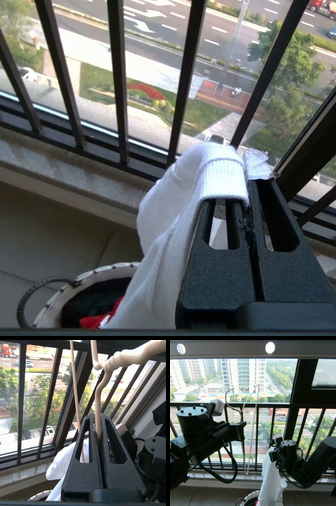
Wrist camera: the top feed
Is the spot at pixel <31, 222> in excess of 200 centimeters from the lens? no
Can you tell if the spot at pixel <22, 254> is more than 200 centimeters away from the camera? no
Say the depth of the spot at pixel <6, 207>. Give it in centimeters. 117.6
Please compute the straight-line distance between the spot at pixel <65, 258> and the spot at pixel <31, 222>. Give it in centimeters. 18.5
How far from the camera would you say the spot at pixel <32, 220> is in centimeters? 115.8
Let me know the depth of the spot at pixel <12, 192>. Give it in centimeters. 119.9
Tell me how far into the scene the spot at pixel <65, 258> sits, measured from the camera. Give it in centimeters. 110.1
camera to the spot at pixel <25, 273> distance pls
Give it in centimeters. 106.9
